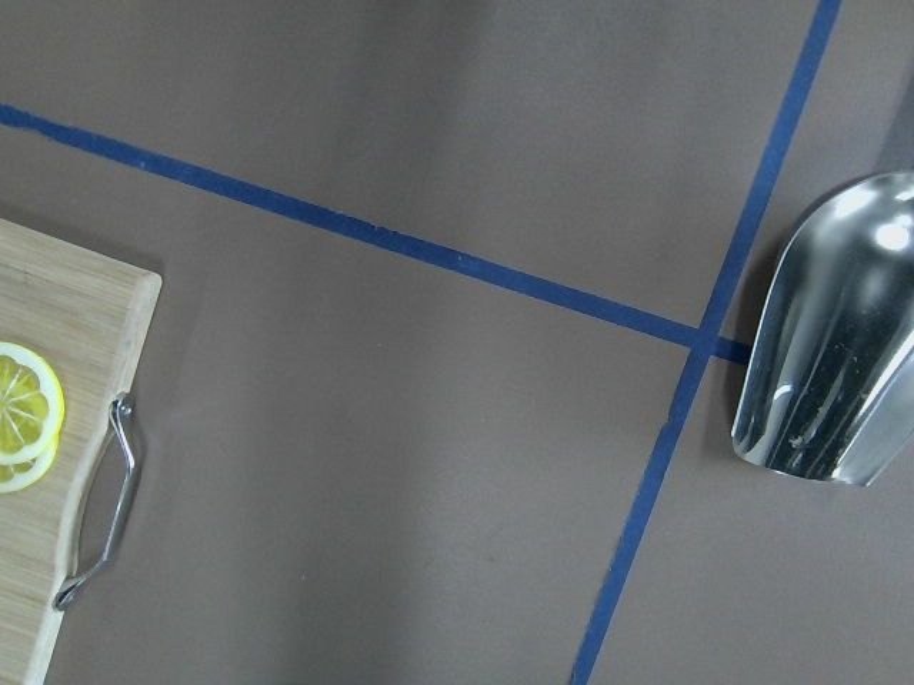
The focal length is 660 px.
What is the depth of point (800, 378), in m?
0.299
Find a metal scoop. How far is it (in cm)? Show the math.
Position in the image: (831, 336)
Edges: (822, 197), (822, 480)
Span in pixels = 480 - 197 = 283 px
Physical span ≈ 13.0 cm
Depth = focal length × physical span / span in pixels = 660 × 13.0 / 283 = 30.3 cm
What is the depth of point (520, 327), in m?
0.324
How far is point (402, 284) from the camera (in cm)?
32.4
